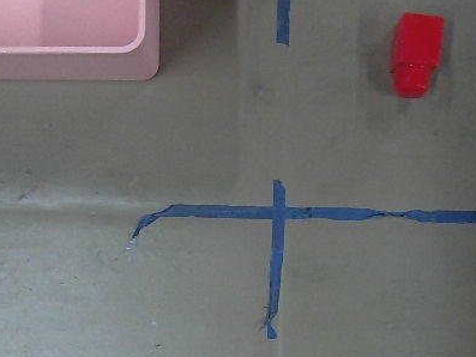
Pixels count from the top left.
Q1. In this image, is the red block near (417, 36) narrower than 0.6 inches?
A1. No.

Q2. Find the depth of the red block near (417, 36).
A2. 41.4 centimetres.

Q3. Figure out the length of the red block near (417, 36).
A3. 5.9 centimetres.

